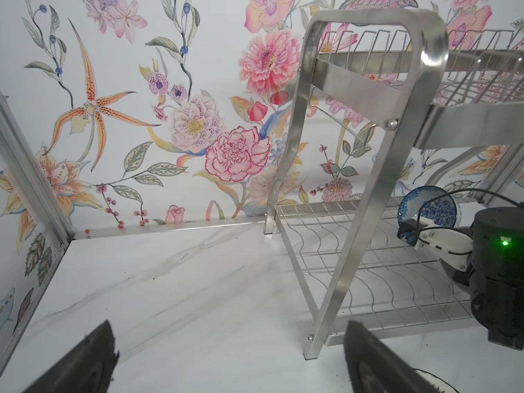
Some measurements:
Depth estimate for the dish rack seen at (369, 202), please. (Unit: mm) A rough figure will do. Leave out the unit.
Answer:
204
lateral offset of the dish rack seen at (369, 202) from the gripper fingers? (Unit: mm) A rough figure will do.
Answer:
right: 124
